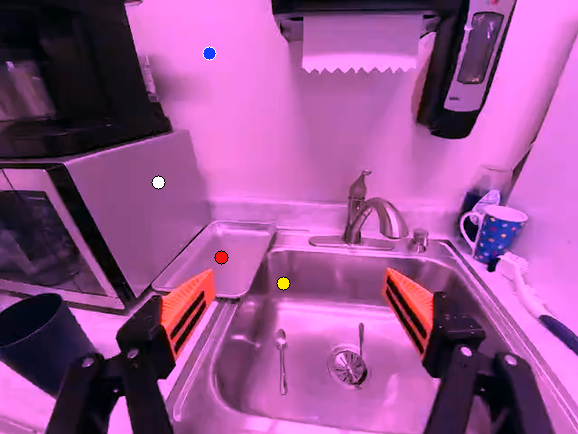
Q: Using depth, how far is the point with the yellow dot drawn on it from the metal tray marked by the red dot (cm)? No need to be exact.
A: 21
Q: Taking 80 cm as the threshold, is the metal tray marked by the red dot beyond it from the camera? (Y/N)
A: N
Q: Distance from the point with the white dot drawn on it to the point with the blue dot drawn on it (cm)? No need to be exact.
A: 37
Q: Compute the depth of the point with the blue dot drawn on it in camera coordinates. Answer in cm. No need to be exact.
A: 56
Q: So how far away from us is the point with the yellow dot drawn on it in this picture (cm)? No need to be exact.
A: 69
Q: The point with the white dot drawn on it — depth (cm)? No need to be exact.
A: 50
